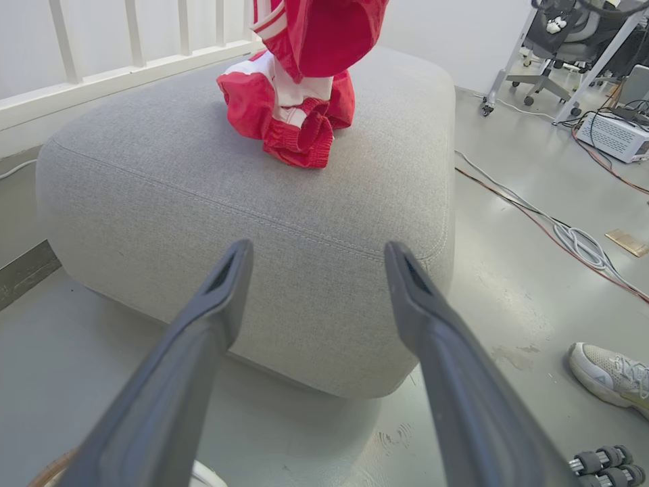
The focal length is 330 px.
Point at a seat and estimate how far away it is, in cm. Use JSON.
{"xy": [212, 197], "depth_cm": 34.5}
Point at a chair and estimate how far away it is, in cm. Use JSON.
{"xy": [557, 40], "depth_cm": 194.6}
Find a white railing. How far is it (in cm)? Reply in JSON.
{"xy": [78, 88], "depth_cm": 67.2}
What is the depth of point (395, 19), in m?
2.385
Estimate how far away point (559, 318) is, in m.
0.749
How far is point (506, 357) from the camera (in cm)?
64.2
